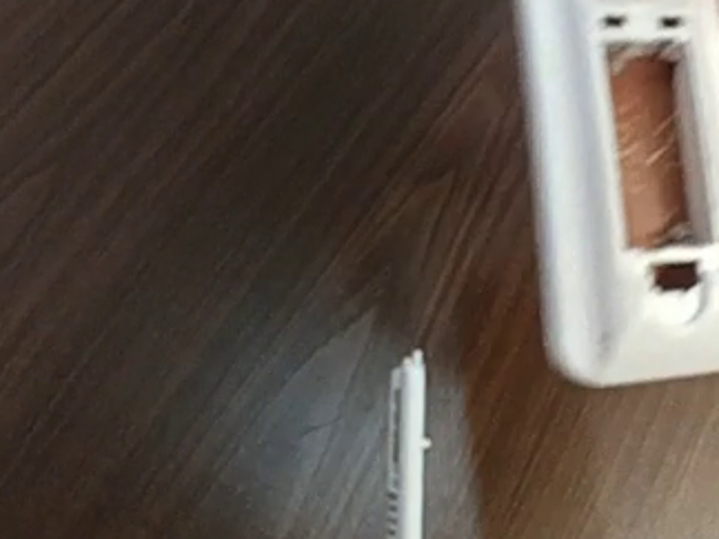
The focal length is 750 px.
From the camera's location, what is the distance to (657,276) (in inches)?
5.66

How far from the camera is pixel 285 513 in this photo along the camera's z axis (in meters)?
0.297

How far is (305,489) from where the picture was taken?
30.2 centimetres

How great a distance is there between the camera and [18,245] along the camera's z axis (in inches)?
13.89

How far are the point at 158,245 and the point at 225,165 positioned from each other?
5.3 cm

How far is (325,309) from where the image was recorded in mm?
336

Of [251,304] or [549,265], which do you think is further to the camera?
[251,304]

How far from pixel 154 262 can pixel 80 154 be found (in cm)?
8.1

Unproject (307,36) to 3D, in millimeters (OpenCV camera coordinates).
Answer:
(-30, -130, 405)

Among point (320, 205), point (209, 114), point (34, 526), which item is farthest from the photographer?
point (209, 114)

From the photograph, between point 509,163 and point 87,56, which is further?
point 87,56

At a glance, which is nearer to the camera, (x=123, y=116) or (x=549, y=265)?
(x=549, y=265)

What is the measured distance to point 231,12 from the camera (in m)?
0.415

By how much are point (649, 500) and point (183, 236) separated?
0.803 ft

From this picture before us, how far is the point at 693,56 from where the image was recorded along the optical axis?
5.73 inches

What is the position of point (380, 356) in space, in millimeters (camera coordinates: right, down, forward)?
(9, 38, 326)

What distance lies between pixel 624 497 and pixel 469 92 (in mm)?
220

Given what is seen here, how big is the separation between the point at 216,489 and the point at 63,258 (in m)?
0.137

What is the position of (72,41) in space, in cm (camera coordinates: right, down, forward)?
(-17.3, -13.4, 41.0)

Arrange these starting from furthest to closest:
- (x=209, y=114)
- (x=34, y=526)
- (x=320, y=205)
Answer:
(x=209, y=114) → (x=320, y=205) → (x=34, y=526)

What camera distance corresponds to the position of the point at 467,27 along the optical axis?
40.6 cm

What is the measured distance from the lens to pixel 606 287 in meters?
0.142

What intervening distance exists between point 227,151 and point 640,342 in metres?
0.273
